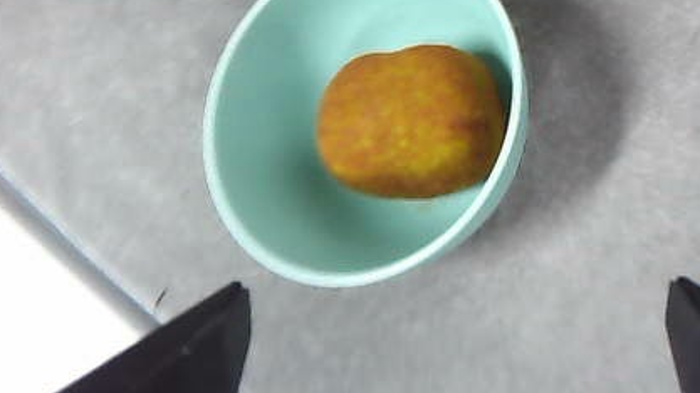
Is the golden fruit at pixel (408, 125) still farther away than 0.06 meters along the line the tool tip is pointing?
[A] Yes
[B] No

A

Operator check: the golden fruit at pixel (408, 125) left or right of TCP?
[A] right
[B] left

B

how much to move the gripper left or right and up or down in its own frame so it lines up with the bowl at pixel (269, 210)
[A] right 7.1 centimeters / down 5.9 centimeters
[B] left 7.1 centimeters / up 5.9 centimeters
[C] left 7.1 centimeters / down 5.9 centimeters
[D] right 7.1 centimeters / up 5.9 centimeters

C

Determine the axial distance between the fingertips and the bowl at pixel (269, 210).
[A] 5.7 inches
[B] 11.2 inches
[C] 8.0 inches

A

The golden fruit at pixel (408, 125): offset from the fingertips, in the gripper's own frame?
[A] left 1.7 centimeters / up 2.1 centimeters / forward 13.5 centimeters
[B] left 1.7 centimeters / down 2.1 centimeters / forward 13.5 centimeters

B

